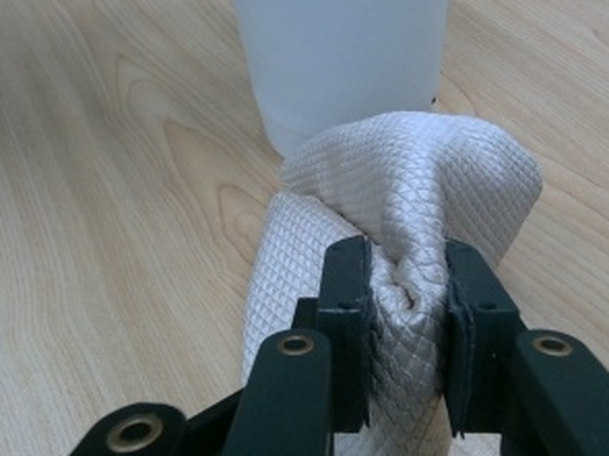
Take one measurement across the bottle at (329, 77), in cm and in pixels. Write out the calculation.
Real size ≈ 7.7 cm
Edges: (250, 77), (438, 77)
Apparent size = 438 − 250 = 188 px
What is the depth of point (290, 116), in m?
0.182
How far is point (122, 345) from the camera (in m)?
0.161
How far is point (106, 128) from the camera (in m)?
0.224
